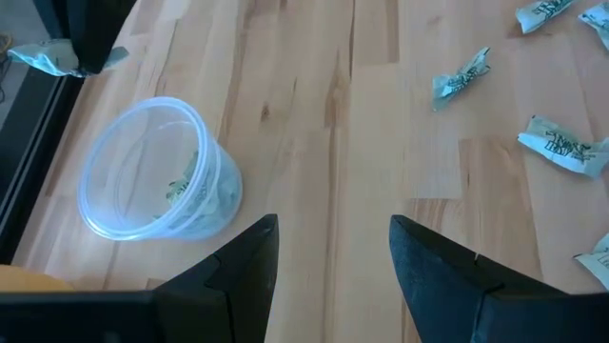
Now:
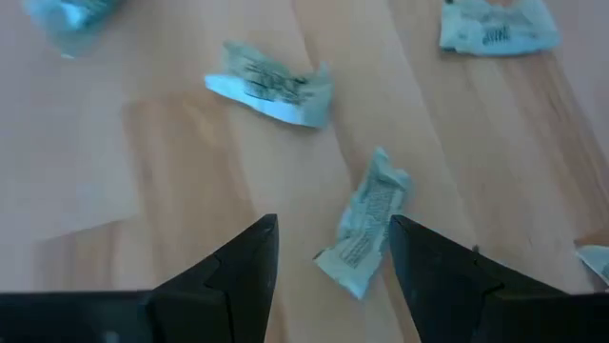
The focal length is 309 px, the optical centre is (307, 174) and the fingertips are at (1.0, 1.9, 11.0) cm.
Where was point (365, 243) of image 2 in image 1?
out of view
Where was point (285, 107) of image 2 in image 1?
[572, 160]
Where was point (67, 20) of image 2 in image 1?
[441, 93]
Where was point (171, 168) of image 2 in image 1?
[483, 180]
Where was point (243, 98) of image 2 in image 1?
[541, 150]
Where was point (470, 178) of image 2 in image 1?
out of view
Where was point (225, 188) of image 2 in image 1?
[515, 199]
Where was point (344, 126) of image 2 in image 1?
out of view
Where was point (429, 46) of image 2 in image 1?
out of view
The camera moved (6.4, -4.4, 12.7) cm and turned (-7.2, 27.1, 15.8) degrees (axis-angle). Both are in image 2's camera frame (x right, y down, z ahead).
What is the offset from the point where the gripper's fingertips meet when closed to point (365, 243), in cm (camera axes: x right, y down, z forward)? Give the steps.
In image 1: out of view, so can't triangulate
Depth by eye ≈ 12.6 cm
Right of the camera = (x − centre x) × depth ÷ focal length = (365 − 307) × 12.6 ÷ 309 = 2.4 cm
Down from the camera = (y − centre y) × depth ÷ focal length = (243 − 174) × 12.6 ÷ 309 = 2.8 cm
From the fingertips = (right, down, depth) − fingertips = (2.4, 2.8, 12.6) − (1.0, 1.9, 11.0) = (1.4, 0.9, 1.6) cm
Would closing now pinch that exact spot? maybe
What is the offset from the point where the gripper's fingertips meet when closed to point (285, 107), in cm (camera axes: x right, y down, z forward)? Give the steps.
In image 1: (572, 160)
Lens distortion: small
With the camera's turn undone = (572, 160) rotated by (7.2, -27.1, -15.8) degrees = (371, 88)
Disparity in x = 371 − 285 = 86 px
Pixels from centre = 371 − 307 = 64 px
Depth = (focal length × move right − pixels from centre × move ahead) ÷ disparity = (309 × 6.4 − 64 × 12.7) ÷ 86 = (1977.6 − 812.8) ÷ 86 = 1164.8 ÷ 86 = 13.5 cm
Right of the camera = (x − centre x) × depth ÷ focal length = (285 − 307) × 13.5 ÷ 309 = -1.0 cm
Down from the camera = (y − centre y) × depth ÷ focal length = (107 − 174) × 13.5 ÷ 309 = -2.9 cm
From the fingertips = (right, down, depth) − fingertips = (-1.0, -2.9, 13.5) − (1.0, 1.9, 11.0) = (-2.0, -4.8, 2.5) cm
Would closing now pinch that exact spot? no
